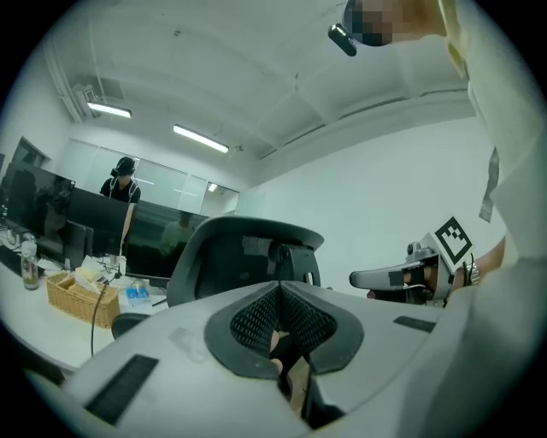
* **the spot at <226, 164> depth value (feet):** 10.2
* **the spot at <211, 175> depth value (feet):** 9.3
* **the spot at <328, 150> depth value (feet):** 6.8
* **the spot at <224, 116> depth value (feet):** 6.8
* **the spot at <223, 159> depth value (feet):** 10.0
